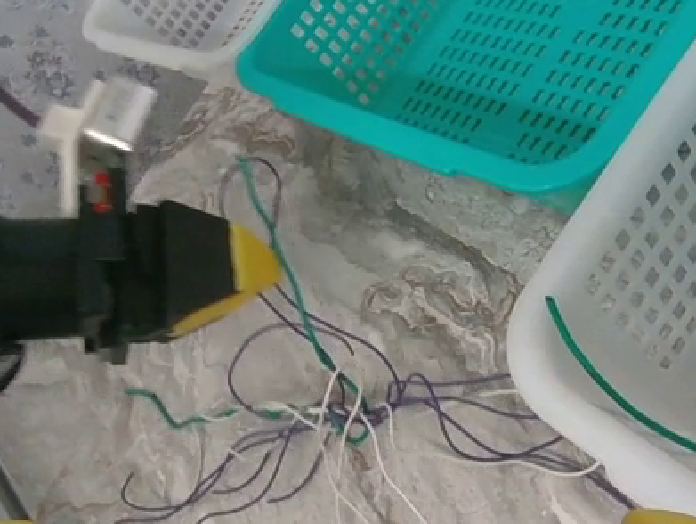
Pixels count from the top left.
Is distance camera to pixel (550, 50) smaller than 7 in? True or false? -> False
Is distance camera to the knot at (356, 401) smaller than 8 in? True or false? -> False
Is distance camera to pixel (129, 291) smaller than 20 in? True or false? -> True
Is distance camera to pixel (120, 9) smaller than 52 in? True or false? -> True
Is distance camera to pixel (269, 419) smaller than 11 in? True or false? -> False
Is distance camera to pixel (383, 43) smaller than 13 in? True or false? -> False
